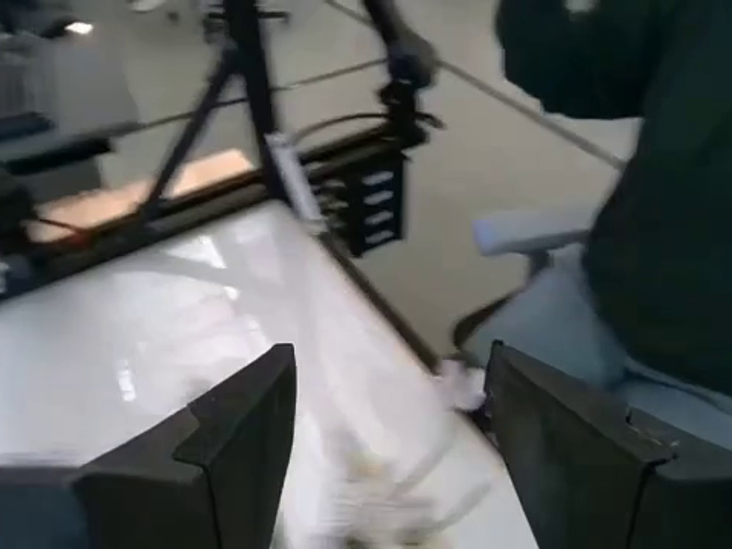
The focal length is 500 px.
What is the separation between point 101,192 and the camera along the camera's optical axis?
760mm

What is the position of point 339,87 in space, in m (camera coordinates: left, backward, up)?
(0.165, -2.975, 1.124)

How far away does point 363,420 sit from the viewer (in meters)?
0.493

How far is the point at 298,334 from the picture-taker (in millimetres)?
571

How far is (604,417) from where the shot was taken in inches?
2.84

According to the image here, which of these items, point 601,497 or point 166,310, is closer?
point 601,497

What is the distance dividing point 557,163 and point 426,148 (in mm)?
616

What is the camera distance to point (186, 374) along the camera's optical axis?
1.757 ft

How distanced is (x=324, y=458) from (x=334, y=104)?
2622 millimetres

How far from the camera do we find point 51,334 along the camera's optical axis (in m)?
0.577

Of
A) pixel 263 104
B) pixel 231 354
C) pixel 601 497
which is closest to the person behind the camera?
pixel 601 497

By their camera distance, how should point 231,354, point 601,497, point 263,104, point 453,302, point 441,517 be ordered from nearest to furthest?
1. point 601,497
2. point 441,517
3. point 231,354
4. point 263,104
5. point 453,302

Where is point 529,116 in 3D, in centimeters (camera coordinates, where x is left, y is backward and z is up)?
(-86.7, -265.6, 83.8)

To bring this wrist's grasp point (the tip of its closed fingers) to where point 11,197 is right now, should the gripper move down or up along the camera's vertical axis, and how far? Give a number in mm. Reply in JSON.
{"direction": "up", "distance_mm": 109}

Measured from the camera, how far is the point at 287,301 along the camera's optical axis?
609 mm

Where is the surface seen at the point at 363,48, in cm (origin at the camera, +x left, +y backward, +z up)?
(2.0, -338.9, 155.1)

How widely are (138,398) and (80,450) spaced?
0.071 m

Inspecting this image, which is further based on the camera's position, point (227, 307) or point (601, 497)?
point (227, 307)

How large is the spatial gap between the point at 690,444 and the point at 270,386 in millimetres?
60

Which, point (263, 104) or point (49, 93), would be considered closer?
point (263, 104)

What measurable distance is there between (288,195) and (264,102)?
140 millimetres

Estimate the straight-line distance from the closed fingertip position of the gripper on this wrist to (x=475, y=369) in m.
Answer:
0.384

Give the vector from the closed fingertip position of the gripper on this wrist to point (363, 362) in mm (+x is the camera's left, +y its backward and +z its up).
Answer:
(10, -434, -76)

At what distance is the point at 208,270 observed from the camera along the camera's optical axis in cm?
65.0

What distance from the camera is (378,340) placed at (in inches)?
22.21

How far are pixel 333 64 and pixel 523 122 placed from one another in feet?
4.349

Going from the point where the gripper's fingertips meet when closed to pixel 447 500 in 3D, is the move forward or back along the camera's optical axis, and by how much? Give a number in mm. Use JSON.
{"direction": "forward", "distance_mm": 326}
